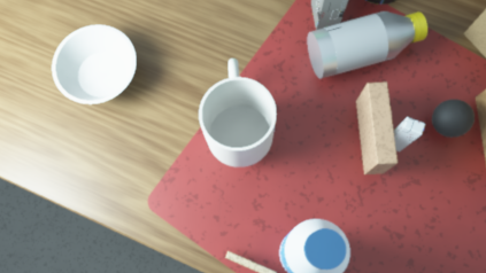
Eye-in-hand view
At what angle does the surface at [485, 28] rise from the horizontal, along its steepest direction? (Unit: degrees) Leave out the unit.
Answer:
90
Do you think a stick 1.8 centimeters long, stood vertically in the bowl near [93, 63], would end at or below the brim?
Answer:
yes
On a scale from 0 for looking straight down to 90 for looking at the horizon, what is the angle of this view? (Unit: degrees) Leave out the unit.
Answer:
16
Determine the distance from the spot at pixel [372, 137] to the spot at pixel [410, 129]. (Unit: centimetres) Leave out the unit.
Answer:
3.6
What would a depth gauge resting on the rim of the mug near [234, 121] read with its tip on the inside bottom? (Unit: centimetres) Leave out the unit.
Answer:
7.1
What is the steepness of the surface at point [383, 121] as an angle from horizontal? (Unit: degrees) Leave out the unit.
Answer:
0
